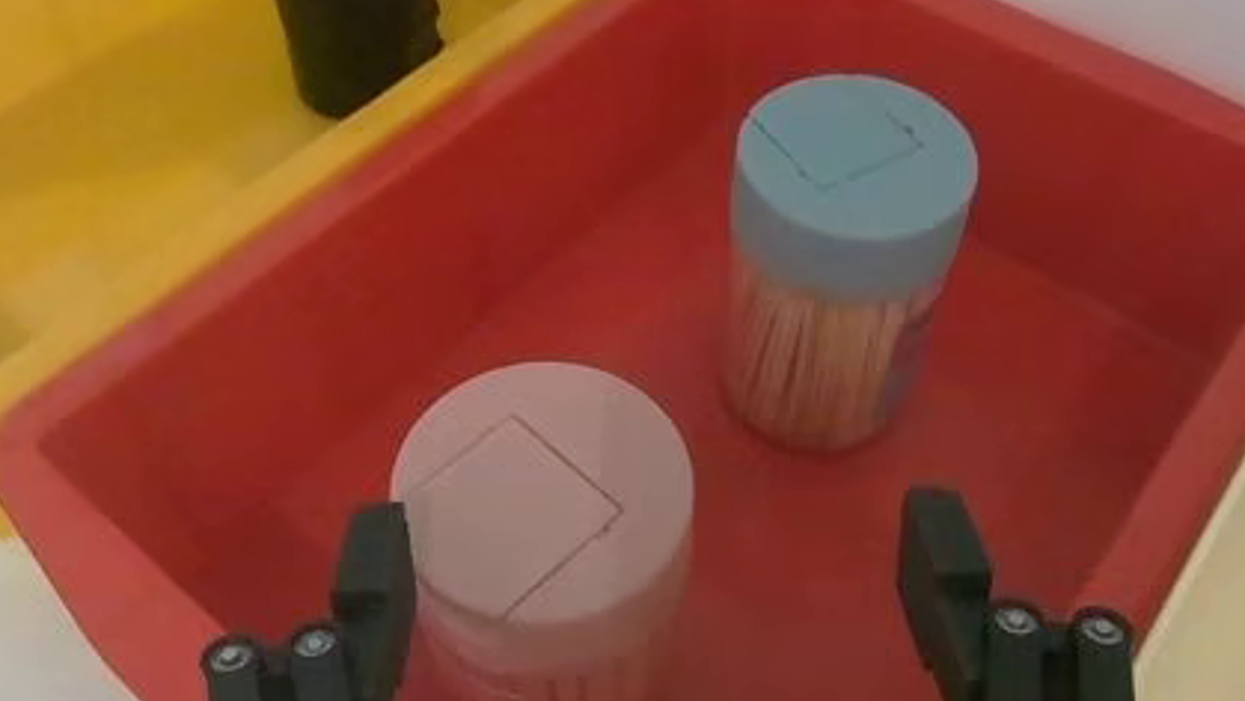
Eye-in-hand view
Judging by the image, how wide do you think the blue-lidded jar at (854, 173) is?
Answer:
around 43 millimetres
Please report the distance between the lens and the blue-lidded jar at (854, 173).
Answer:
around 238 millimetres
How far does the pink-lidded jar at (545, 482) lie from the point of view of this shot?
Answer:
around 189 millimetres
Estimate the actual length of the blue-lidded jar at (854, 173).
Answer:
around 90 millimetres
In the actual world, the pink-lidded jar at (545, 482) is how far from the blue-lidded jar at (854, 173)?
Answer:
around 95 millimetres
